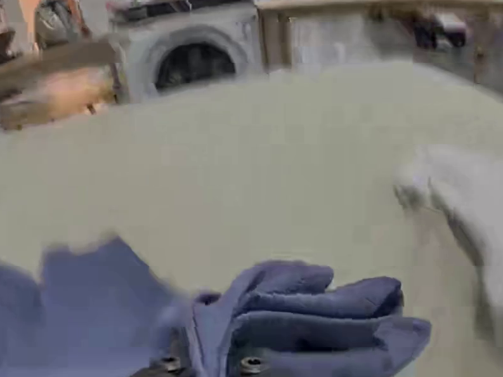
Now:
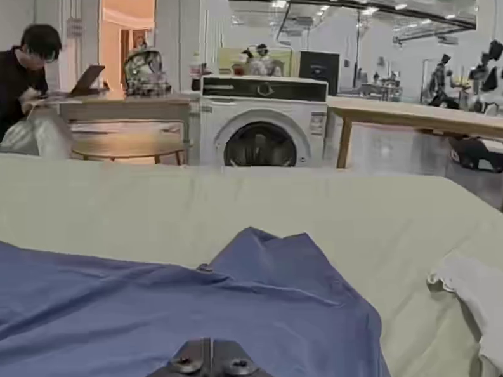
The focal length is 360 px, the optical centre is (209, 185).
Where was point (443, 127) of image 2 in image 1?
[390, 9]
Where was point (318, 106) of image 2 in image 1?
[247, 11]
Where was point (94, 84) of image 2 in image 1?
[9, 51]
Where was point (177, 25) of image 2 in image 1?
out of view
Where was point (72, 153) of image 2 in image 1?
[1, 128]
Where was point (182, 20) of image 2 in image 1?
out of view
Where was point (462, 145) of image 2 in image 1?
[416, 26]
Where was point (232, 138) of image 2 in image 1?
[162, 66]
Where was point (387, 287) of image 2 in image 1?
[343, 211]
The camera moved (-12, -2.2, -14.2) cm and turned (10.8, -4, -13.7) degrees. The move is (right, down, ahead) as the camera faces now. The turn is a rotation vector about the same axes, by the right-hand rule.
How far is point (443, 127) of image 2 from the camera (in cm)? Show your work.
In image 1: (390, 9)
Lens distortion: too large to triangulate
Depth: about 150.4 cm
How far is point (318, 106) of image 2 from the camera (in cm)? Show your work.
In image 1: (247, 11)
Lens distortion: too large to triangulate
Depth: about 157.5 cm
